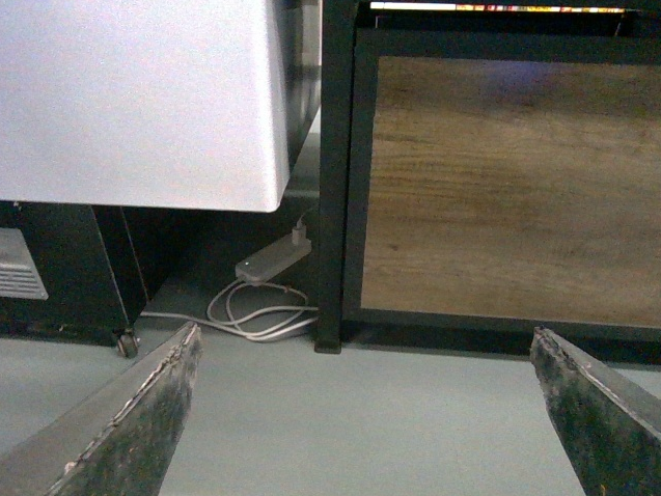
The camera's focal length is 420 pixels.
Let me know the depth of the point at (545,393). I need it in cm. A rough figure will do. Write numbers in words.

nine centimetres

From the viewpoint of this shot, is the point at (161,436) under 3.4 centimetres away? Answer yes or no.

no

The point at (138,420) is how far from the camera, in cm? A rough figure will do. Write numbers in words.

seven centimetres

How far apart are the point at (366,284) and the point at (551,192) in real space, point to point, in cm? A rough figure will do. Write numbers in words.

thirty-one centimetres

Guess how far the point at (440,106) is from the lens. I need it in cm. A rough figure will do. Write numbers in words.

fifty-four centimetres

